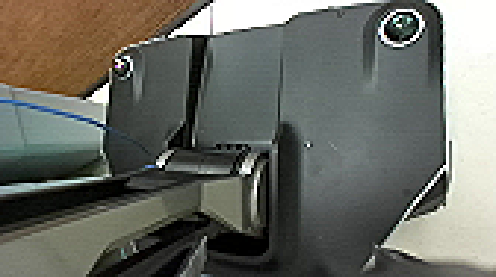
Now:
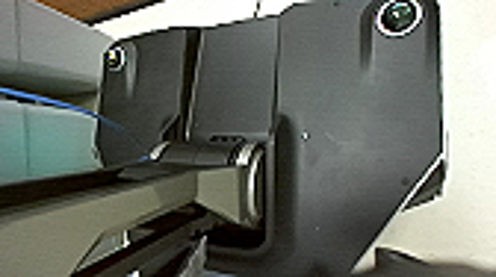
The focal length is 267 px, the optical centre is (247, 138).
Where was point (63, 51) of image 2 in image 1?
[63, 128]
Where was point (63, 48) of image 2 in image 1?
[62, 125]
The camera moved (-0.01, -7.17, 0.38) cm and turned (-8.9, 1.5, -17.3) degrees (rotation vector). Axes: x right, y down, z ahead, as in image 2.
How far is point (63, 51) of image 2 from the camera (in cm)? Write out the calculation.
Same point in image 1: (63, 128)
Lens distortion: small
With the camera's turn undone = (63, 128) rotated by (8.9, -1.5, 17.3) degrees = (64, 27)
Disparity in y = 27 − 51 = -24 px
Pixels from centre = 27 − 138 = -111 px
Depth = (focal length × move down − pixels from centre × move ahead) / disparity = (267 × (-7.17) − (-111) × 0.38) / (-24) = (-1914.39 − (-42.18)) / (-24) = -1872.21 / (-24) = 78.0 cm
